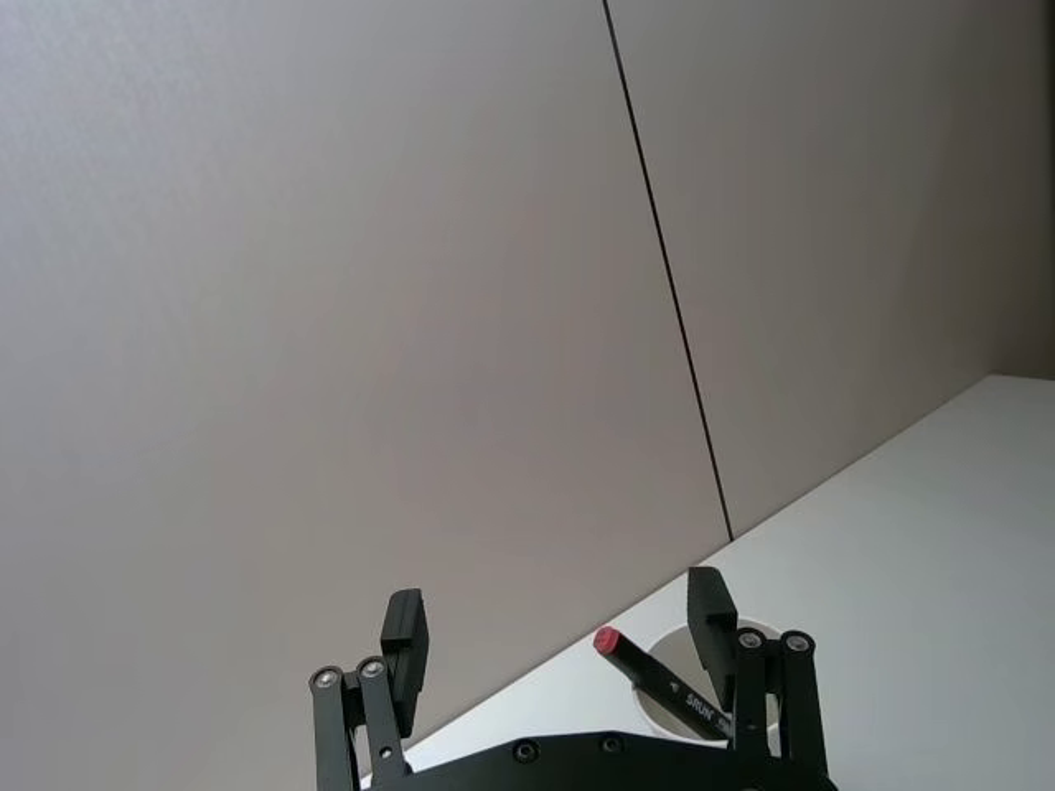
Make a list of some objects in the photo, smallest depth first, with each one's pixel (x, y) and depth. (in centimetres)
- black marker: [648, 674], 33.1 cm
- white cup: [676, 650], 36.7 cm

